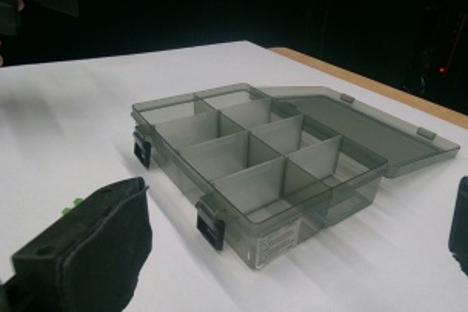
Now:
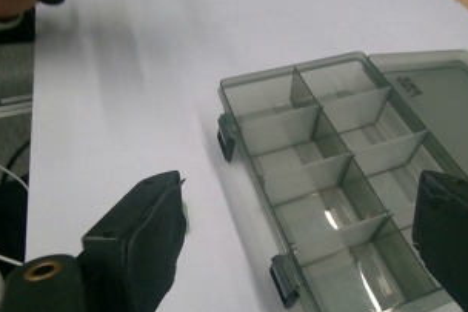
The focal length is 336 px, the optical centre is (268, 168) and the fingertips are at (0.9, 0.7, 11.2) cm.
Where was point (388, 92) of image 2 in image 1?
[270, 100]
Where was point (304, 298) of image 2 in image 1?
[230, 227]
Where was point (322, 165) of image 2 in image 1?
[227, 143]
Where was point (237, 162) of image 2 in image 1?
[155, 166]
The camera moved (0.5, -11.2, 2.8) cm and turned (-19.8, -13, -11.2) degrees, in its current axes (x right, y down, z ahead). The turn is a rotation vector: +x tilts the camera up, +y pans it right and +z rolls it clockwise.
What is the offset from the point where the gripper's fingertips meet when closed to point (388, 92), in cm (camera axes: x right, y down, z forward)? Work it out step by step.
In image 1: (270, 100)
Lens distortion: small
Corrected for the turn = (270, 100) rotated by (19.8, 13, 11.2) degrees = (383, -30)
Disparity in y = -30 - 92 = -122 px
Pixels from centre = -30 - 168 = -198 px
Depth = (focal length · move down - pixels from centre · move ahead) / disparity = (336 · (-11.2) - (-198) · 2.8) / (-122) = (-3763.2 - (-554.4)) / (-122) = -3208.8 / (-122) = 26.3 cm
Right of the camera = (x - centre x) · depth / focal length = (388 - 268) · 26.3 / 336 = 9.4 cm
Down from the camera = (y - centre y) · depth / focal length = (92 - 168) · 26.3 / 336 = -5.9 cm
From the fingertips = (right, down, depth) - fingertips = (9.4, -5.9, 26.3) - (0.9, 0.7, 11.2) = (8.5, -6.6, 15.1) cm
If I closed now, would that point be between the fingertips? no
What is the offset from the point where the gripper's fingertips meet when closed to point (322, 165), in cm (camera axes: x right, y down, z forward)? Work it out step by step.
In image 1: (227, 143)
Lens distortion: small
Corrected for the turn = (227, 143) rotated by (19.8, 13, 11.2) degrees = (322, 18)
Disparity in y = 18 - 165 = -147 px
Pixels from centre = 18 - 168 = -150 px
Depth = (focal length · move down - pixels from centre · move ahead) / disparity = (336 · (-11.2) - (-150) · 2.8) / (-147) = (-3763.2 - (-420)) / (-147) = -3343.2 / (-147) = 22.7 cm
Right of the camera = (x - centre x) · depth / focal length = (322 - 268) · 22.7 / 336 = 3.6 cm
Down from the camera = (y - centre y) · depth / focal length = (165 - 168) · 22.7 / 336 = -0.2 cm
From the fingertips = (right, down, depth) - fingertips = (3.6, -0.2, 22.7) - (0.9, 0.7, 11.2) = (2.7, -0.9, 11.5) cm
If I closed now, would that point be between the fingertips? no
